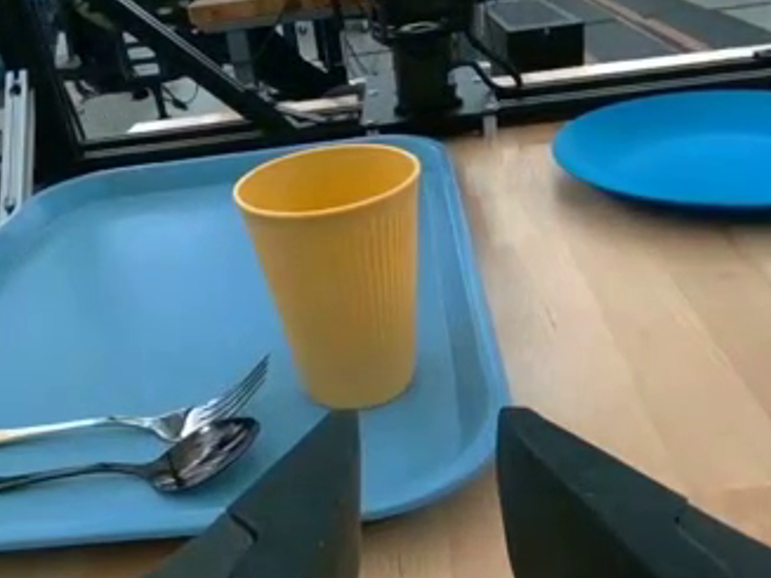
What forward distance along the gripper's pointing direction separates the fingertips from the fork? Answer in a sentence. The approach-axis offset between the TCP and the fork is 0.217 metres.
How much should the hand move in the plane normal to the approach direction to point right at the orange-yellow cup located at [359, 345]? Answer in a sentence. To line the gripper up with the orange-yellow cup located at [359, 345] in its own frame, it should move 0.014 metres to the left and 0.075 metres down.
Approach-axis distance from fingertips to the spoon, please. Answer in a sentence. Projected onto the approach axis, the distance from the fingertips to the spoon comes to 0.192 metres.
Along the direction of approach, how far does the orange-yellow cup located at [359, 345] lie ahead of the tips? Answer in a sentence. For the fingertips to be even with the orange-yellow cup, the arm must advance 0.220 metres.
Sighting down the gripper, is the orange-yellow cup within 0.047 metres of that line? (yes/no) No.
